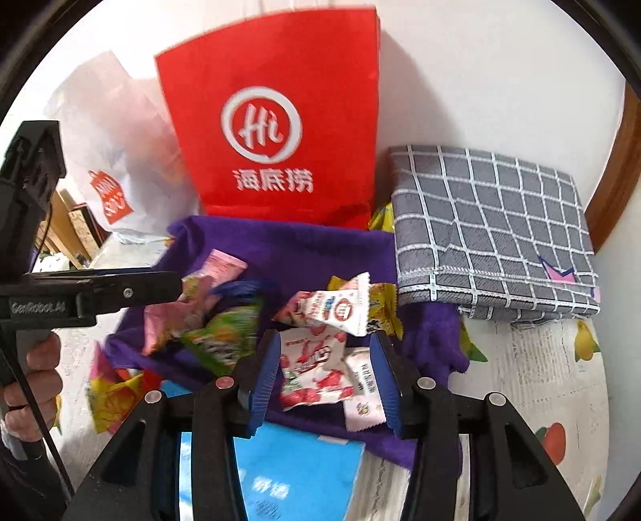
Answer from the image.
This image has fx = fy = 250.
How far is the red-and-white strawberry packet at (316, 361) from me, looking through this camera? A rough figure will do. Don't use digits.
Nineteen centimetres
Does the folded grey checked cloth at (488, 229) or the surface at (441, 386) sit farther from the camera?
The folded grey checked cloth at (488, 229)
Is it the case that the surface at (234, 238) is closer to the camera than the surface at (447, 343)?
Nope
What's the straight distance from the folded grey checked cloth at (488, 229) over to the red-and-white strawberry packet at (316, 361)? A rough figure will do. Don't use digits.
Twenty-four centimetres
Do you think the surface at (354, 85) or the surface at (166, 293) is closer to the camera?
The surface at (166, 293)
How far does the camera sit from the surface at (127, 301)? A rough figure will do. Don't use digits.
Ten centimetres
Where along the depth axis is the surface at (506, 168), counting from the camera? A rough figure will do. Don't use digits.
Twenty-six centimetres
